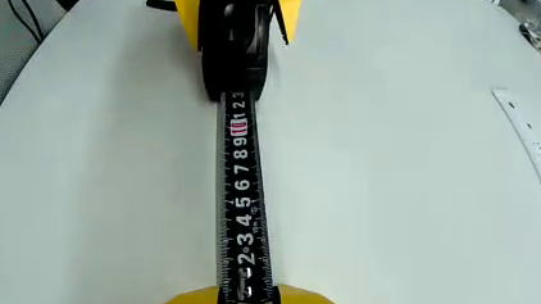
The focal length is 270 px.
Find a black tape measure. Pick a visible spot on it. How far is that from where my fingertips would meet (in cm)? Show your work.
Where the fingertips would meet: at (258, 284), depth ≈ 12.5 cm
Black tape measure: at (244, 235), depth ≈ 12.7 cm
Ahead = object depth - fingertip depth = 12.7 - 12.5 = 0.2 cm
Right of the fingertips ≈ -0.7 cm
Down from the fingertips ≈ -2.6 cm
Straight-line distance = √(ahead² + right² + down²) = √(0.2² + (-0.7)² + (-2.6)²) = 2.7 cm
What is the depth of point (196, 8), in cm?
16.6
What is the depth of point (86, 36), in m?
0.270
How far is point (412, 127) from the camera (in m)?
0.184
